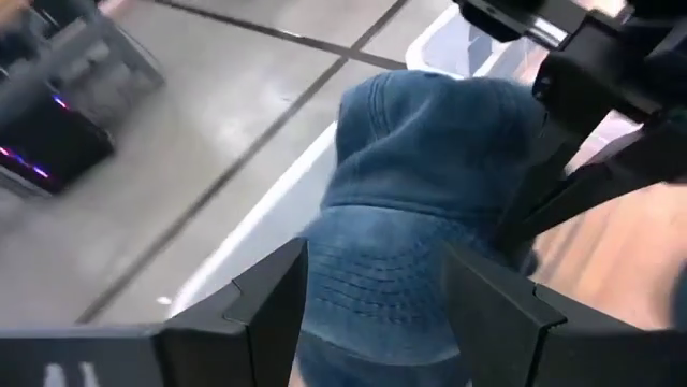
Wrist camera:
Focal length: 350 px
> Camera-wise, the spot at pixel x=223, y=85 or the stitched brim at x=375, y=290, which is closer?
stitched brim at x=375, y=290
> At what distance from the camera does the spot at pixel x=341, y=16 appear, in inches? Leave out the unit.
96.1
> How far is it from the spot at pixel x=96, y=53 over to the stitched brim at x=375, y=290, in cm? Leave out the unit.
301.1
